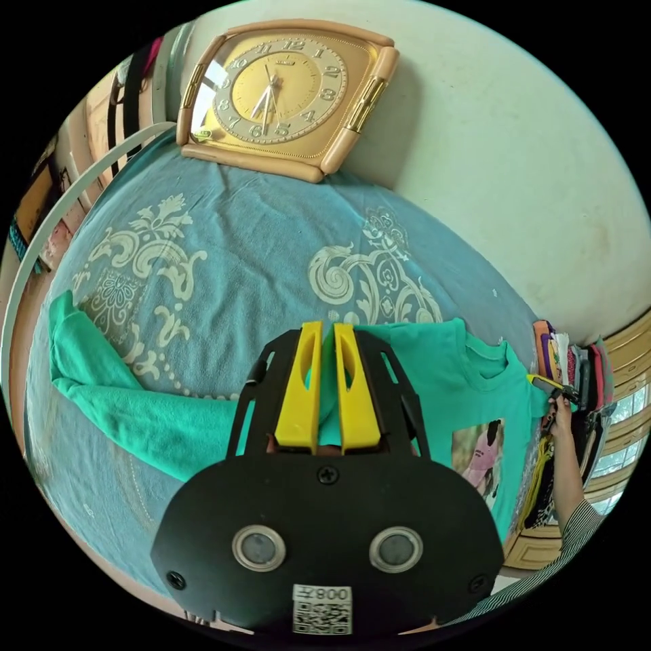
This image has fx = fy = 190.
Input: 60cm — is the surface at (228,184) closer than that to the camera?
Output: yes
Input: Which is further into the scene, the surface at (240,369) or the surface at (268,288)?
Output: the surface at (268,288)
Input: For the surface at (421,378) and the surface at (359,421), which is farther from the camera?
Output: the surface at (421,378)
